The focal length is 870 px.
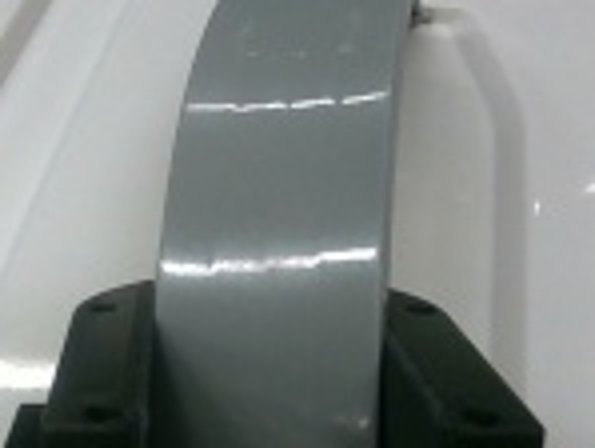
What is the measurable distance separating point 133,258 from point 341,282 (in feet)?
0.237

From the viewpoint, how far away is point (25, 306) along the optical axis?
14.8 centimetres

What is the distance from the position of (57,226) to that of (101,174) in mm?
16

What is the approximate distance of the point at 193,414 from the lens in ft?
0.306

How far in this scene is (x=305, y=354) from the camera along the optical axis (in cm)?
9.2

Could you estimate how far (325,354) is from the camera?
0.092 meters

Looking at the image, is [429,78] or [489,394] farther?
[429,78]

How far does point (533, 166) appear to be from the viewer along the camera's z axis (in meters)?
0.186

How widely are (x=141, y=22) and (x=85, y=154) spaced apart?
0.148 feet

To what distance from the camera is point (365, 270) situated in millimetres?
95

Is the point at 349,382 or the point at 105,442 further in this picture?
the point at 349,382

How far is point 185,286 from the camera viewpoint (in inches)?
3.79

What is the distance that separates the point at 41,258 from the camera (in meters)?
0.158

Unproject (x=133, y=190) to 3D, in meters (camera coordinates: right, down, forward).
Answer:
(-0.033, -0.007, 0.170)

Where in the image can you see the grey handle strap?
(281,242)

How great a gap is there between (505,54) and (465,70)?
0.011 metres

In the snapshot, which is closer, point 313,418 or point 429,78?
point 313,418

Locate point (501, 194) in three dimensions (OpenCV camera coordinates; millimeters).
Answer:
(39, -5, 180)
